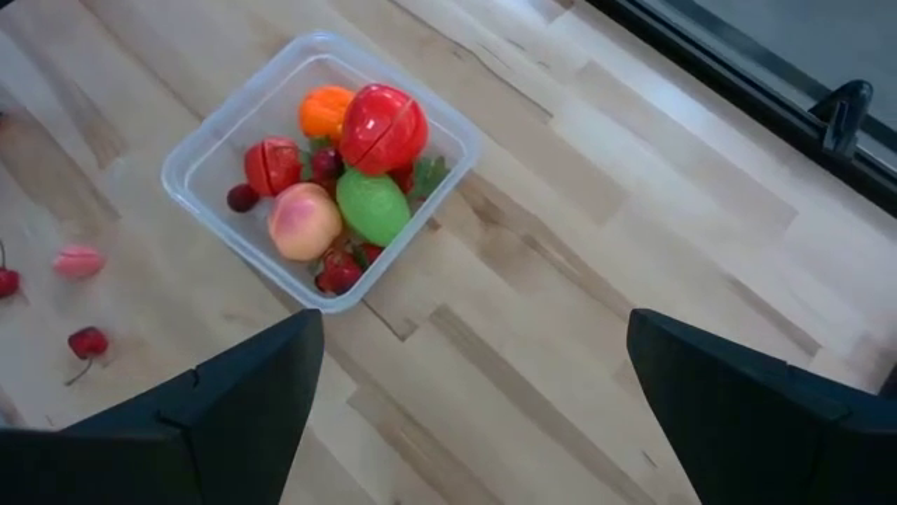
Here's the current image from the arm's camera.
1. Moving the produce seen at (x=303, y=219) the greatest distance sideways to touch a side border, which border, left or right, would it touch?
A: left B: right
B
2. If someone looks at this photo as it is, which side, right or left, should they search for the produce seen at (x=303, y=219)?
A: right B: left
B
